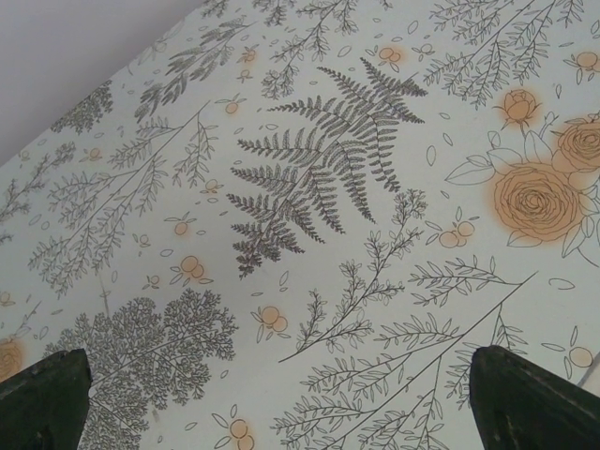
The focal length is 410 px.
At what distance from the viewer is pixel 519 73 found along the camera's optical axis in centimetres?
24.1

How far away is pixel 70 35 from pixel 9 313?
0.196m

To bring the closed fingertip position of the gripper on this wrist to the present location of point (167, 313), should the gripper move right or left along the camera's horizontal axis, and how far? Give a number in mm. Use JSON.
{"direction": "left", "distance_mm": 74}

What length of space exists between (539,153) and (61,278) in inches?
11.75

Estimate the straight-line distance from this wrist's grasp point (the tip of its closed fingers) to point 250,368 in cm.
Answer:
13.5

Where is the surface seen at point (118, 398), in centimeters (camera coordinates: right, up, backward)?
(-10.6, -10.1, -22.8)

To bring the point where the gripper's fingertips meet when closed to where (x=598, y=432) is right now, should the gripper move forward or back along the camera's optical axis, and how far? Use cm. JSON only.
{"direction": "back", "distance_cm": 3.4}

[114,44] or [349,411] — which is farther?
[114,44]

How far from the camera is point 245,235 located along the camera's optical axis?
0.798 feet

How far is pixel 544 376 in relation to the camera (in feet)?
0.249

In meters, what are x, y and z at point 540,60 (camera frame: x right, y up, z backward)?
(0.137, 0.094, -0.241)

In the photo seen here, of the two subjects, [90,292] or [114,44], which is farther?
[114,44]

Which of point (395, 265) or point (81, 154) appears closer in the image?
point (395, 265)

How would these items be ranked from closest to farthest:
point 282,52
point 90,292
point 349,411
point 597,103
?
point 349,411 < point 597,103 < point 90,292 < point 282,52

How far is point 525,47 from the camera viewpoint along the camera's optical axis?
0.245 meters

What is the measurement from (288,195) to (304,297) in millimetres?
62

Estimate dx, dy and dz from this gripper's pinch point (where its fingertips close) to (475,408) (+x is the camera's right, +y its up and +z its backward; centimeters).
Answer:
(4.5, -0.8, 0.0)

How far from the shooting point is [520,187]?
223mm

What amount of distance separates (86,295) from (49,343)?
0.125ft

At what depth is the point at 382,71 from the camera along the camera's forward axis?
0.848ft

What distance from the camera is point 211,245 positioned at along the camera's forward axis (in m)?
0.246

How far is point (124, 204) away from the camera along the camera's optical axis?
0.872ft

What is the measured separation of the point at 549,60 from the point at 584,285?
12.8 centimetres

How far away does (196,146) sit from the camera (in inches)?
10.56

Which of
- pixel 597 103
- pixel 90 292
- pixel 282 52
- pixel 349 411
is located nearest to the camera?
pixel 349 411

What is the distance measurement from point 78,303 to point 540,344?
26.2 cm

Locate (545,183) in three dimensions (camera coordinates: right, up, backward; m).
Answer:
(0.128, 0.022, -0.221)
